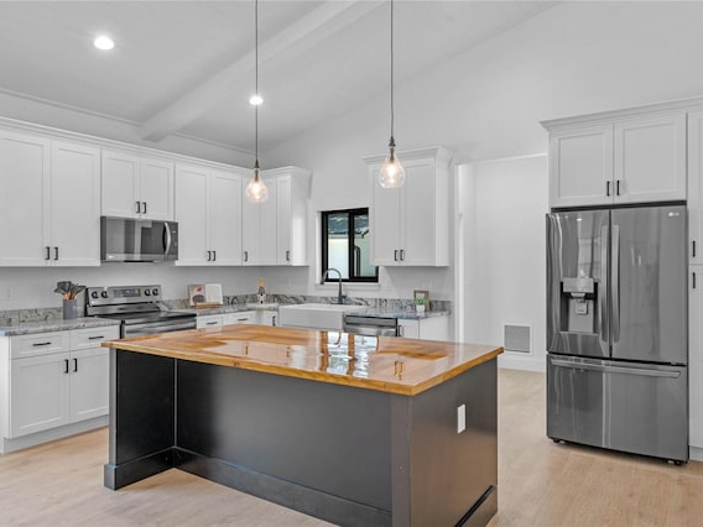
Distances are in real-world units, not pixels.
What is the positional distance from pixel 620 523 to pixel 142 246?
4402 millimetres

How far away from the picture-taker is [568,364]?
3.89 meters

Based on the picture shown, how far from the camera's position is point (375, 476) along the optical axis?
265 centimetres

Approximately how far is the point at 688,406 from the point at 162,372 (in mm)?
3610

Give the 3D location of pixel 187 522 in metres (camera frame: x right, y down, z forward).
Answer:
(-0.88, 1.40, 2.85)

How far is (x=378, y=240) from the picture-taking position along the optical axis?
5565 mm

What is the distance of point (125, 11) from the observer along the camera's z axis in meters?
3.81

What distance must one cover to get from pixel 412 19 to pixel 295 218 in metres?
2.60

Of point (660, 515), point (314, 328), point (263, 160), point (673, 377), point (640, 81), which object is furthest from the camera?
point (263, 160)

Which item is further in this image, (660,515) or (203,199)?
(203,199)

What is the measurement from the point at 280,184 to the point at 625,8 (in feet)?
13.0

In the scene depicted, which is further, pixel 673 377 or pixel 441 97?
pixel 441 97

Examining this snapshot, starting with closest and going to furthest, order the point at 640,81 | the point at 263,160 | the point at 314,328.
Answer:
the point at 640,81
the point at 314,328
the point at 263,160

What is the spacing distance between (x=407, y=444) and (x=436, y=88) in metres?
4.41

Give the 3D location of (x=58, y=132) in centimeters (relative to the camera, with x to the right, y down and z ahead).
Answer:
(-242, -108, 439)

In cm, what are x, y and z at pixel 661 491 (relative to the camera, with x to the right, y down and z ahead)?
(188, 139, 313)

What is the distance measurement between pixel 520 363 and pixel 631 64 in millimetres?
3699

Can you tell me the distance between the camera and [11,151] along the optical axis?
4123mm

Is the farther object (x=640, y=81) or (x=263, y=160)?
(x=263, y=160)

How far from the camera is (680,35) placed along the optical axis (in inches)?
170

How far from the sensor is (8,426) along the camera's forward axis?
3.88 metres

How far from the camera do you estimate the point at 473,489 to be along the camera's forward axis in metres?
2.70

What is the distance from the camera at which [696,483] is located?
3.26 meters
